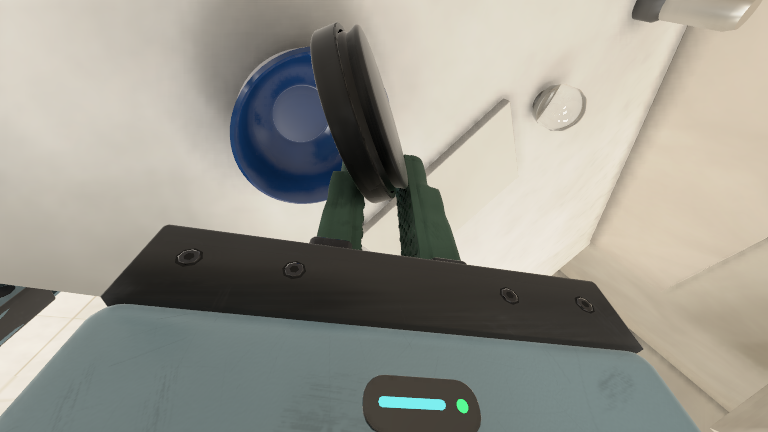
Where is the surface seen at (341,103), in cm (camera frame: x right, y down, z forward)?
(-1.2, -3.3, 8.1)

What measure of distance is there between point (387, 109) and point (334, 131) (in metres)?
0.041

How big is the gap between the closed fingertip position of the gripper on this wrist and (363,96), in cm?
6.8

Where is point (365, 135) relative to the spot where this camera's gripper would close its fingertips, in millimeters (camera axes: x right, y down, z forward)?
(-5, 2, -64)

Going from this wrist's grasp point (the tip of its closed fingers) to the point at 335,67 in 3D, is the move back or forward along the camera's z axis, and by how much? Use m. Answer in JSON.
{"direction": "back", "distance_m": 0.070}

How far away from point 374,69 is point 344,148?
0.041m

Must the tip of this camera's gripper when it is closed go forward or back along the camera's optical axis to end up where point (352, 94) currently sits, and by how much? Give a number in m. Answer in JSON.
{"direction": "back", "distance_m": 0.067}

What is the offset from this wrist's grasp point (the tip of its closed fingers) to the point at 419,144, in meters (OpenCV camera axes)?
(0.042, -0.056, 0.172)

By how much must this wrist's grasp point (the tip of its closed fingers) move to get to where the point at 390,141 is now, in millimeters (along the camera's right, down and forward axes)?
(3, 2, -59)

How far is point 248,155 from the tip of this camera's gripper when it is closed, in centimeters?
10.5

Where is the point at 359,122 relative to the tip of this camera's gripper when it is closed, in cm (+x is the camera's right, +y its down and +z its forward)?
(-0.6, -0.2, -6.5)

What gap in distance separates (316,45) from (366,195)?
0.163 ft

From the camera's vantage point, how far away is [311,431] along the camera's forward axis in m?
0.038

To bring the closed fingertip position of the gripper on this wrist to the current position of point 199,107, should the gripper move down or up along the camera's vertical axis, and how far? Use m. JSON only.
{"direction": "up", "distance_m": 0.047}

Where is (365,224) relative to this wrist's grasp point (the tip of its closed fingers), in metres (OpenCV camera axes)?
(-0.023, 0.038, 0.212)

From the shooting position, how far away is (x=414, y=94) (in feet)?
0.899

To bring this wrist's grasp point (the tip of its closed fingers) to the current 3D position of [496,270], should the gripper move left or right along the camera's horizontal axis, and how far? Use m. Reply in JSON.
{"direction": "right", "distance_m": 0.031}

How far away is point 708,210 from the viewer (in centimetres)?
70.3

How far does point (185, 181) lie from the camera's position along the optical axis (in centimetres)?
21.5

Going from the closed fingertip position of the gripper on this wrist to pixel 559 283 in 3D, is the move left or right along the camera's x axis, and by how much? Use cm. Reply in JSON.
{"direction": "right", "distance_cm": 4.8}
